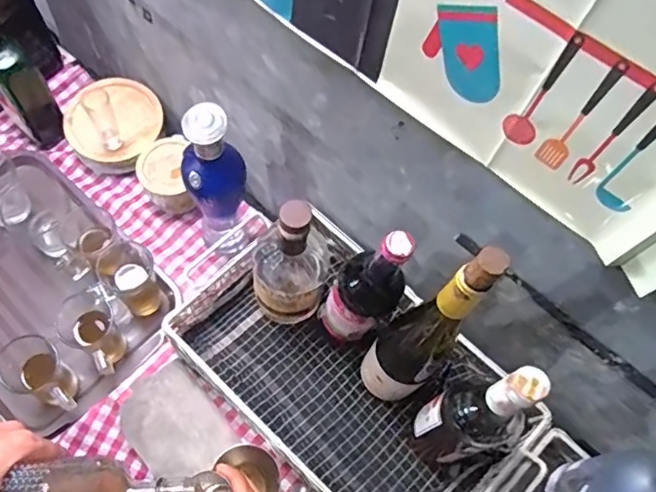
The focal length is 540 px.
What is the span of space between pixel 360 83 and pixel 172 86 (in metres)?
0.418

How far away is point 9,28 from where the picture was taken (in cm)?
89.4

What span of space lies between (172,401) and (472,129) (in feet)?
1.535

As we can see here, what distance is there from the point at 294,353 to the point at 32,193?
493mm

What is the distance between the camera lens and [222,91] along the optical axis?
736 mm

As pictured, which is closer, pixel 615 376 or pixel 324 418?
pixel 615 376

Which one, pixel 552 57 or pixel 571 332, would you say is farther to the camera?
pixel 571 332

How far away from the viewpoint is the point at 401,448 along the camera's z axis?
679 mm

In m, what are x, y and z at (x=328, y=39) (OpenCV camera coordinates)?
(-0.002, -0.186, 0.517)

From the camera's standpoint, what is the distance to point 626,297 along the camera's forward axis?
1.581 ft

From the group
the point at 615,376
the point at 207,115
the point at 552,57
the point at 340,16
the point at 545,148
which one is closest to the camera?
the point at 552,57

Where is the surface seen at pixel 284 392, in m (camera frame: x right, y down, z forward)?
(-0.058, 0.193, 0.695)

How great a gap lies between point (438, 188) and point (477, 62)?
0.492 ft

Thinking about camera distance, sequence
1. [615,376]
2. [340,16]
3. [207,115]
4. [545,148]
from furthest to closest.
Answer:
[207,115] → [615,376] → [340,16] → [545,148]

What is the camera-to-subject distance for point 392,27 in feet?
1.513

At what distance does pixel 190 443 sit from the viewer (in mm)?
641

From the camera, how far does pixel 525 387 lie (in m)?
0.449

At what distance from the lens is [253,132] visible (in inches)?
29.48

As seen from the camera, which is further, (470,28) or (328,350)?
(328,350)

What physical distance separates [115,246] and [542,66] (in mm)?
581

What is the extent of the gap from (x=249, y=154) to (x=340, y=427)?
40.2 cm

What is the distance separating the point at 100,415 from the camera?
0.669 meters

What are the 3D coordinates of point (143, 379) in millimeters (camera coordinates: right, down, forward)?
(-244, 177, 682)
